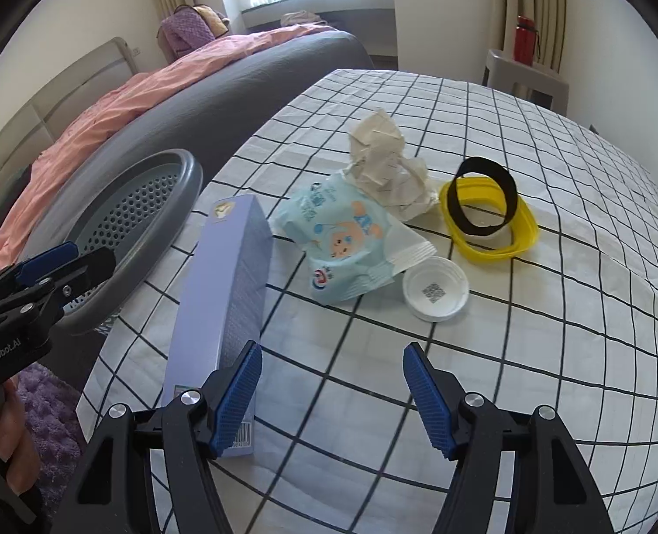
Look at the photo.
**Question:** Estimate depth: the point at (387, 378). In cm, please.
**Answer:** approximately 13.0 centimetres

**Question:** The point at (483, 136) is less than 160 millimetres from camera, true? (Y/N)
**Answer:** N

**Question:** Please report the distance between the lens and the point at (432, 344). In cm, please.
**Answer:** approximately 13.6 centimetres

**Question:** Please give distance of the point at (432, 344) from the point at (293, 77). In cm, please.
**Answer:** approximately 75.4 centimetres

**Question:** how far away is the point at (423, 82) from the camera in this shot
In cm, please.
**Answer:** approximately 36.1 centimetres

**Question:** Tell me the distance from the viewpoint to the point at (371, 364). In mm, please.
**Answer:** approximately 136 millimetres

